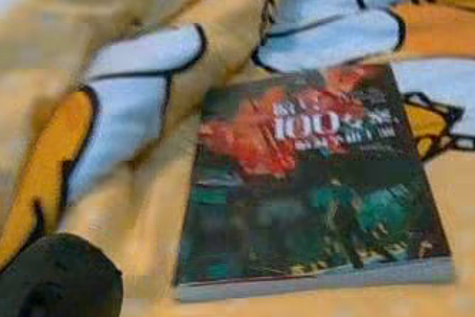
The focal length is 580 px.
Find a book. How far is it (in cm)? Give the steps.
Location: (311, 197)
Edges: (191, 190), (422, 171)
Apparent size = √((422 − 191)² + (190 − 171)²) = 232 px
Actual size ≈ 13.5 cm
Depth = focal length × actual size / apparent size = 580 × 13.5 / 232 = 33.8 cm
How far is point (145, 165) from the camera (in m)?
0.367
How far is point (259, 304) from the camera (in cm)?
27.6
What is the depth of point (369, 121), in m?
0.374
